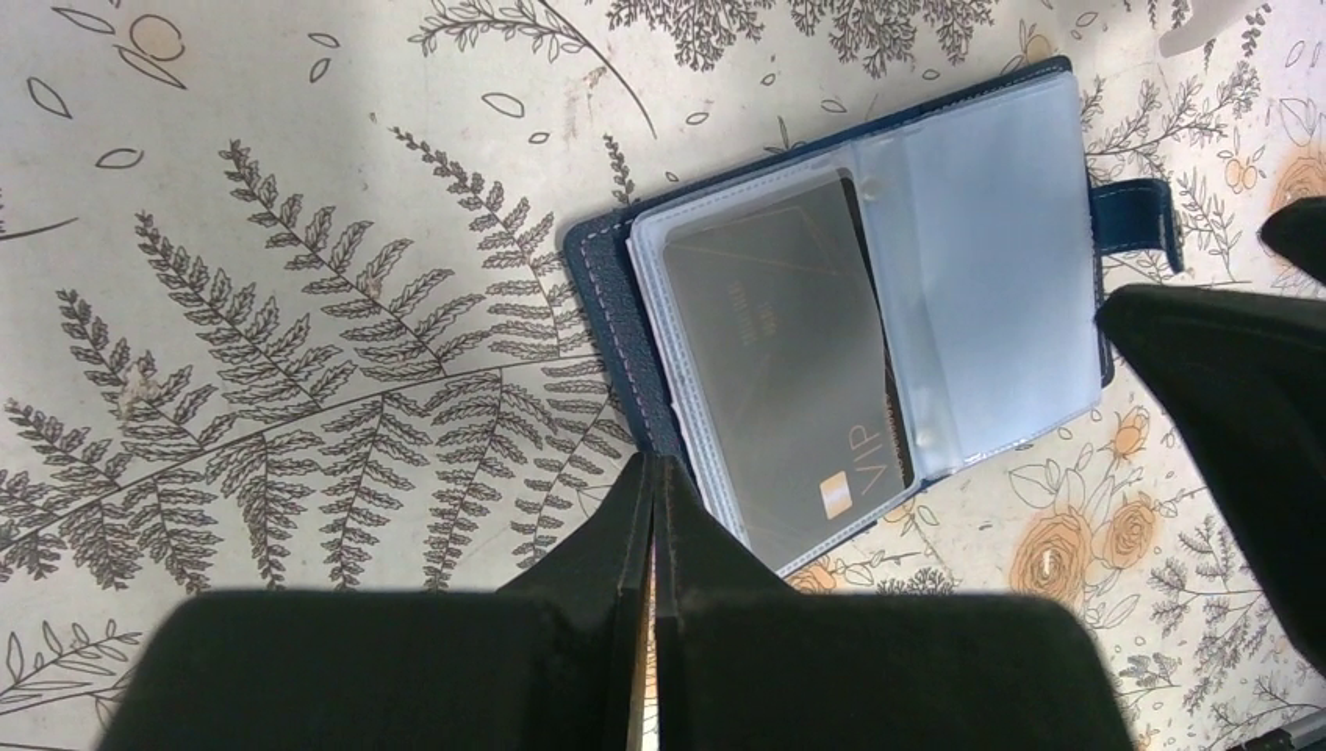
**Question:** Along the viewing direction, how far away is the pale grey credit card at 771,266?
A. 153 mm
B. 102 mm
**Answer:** A. 153 mm

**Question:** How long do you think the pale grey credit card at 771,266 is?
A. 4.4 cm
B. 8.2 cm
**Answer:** B. 8.2 cm

